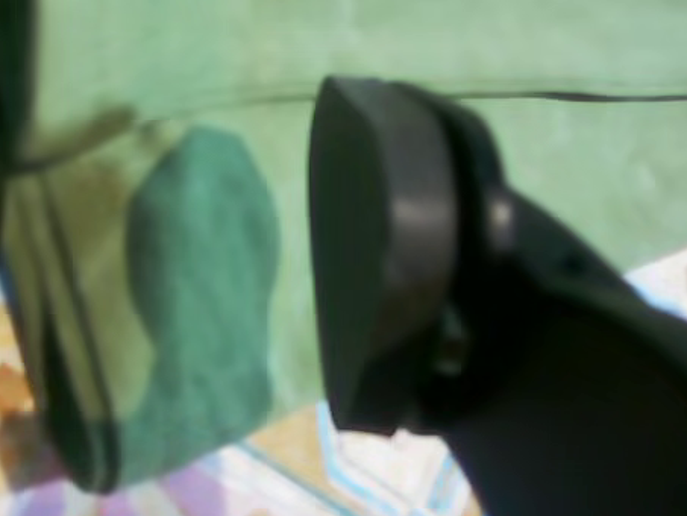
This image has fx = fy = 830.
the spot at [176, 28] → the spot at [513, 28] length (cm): 7.9
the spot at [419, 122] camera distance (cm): 9.3
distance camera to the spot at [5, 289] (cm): 12.5
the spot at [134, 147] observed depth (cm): 13.1
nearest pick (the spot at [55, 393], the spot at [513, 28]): spot at [55, 393]
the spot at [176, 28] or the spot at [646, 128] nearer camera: spot at [176, 28]
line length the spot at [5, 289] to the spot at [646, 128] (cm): 15.0
